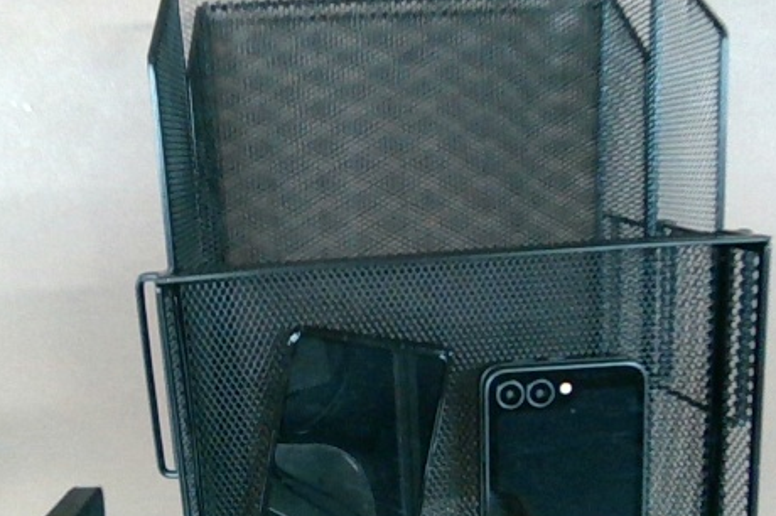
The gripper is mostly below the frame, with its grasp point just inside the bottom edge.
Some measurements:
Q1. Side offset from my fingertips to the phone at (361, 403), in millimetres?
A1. right: 19 millimetres

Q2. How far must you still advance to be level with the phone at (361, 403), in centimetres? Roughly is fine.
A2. approximately 12 centimetres

